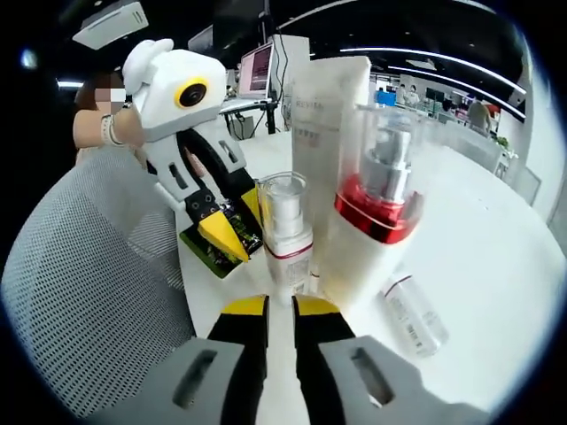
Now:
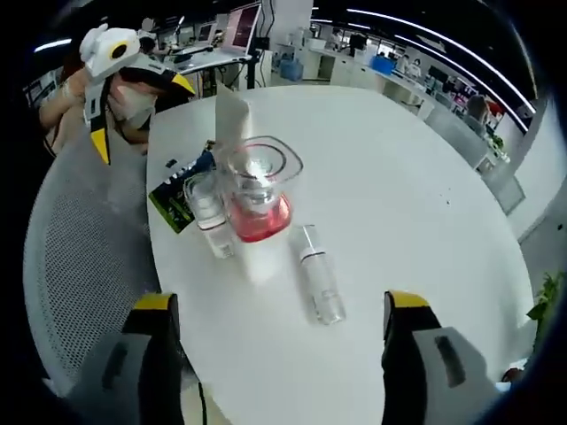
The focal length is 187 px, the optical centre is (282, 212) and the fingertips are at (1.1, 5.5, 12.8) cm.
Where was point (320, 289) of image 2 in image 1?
[420, 313]
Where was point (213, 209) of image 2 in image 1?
[298, 225]
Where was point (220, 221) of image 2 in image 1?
[304, 245]
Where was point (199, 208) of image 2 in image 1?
[283, 219]
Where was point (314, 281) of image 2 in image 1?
[409, 306]
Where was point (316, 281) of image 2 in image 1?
[412, 305]
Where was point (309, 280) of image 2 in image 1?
[403, 306]
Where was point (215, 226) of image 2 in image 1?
[296, 252]
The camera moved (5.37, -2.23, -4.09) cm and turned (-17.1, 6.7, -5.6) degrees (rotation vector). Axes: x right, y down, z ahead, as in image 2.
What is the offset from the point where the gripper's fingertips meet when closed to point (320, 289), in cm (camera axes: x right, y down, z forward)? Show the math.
Match in image 1: (420, 313)
Lens distortion: too large to triangulate
Depth by eye ≈ 18.4 cm
Right of the camera ≈ 4.1 cm
Down from the camera ≈ 8.3 cm
From the fingertips = (right, down, depth) - fingertips = (4.1, 8.3, 18.4) - (1.1, 5.5, 12.8) = (3.0, 2.8, 5.6) cm
Between the fingers? no
